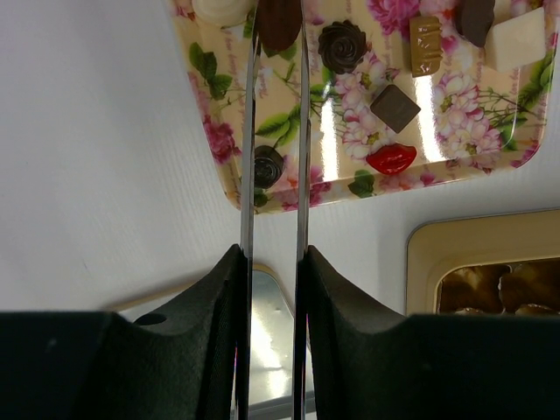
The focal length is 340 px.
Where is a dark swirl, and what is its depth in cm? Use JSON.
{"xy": [343, 47], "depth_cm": 19.4}
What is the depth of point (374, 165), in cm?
23.6
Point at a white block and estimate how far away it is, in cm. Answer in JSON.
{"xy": [516, 44], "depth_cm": 19.1}
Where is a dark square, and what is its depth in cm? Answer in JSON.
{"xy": [394, 107], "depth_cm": 20.7}
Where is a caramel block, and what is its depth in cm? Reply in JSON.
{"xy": [426, 54], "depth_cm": 19.3}
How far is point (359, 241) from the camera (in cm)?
27.3
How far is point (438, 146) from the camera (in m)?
0.236
